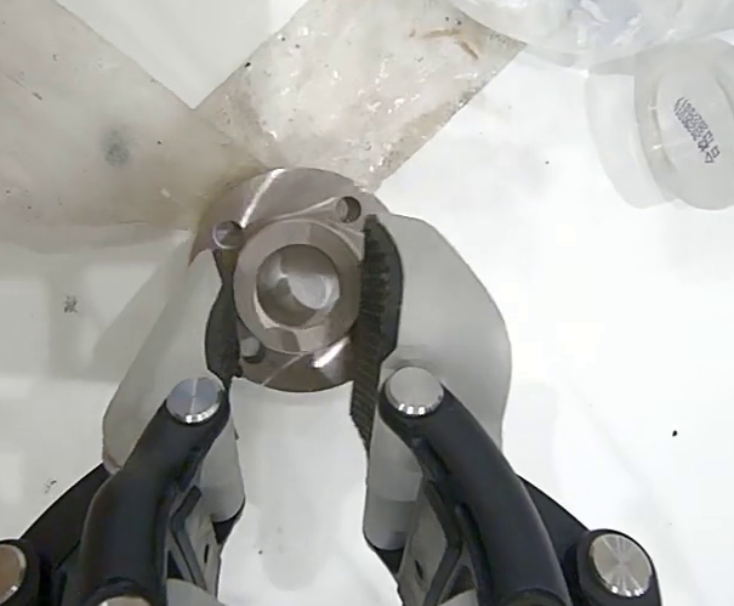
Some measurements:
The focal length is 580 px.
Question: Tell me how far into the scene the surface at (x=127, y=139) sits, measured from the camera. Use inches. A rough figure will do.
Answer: 6 inches.

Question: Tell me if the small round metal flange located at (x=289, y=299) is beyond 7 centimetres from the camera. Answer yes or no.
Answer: Yes.

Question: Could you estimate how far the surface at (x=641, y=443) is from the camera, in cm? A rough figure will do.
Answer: 16 centimetres.

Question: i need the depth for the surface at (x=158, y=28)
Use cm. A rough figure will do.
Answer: 14 centimetres.

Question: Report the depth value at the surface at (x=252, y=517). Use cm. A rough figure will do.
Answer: 16 centimetres.

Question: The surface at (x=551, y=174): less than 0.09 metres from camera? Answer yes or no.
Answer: No.

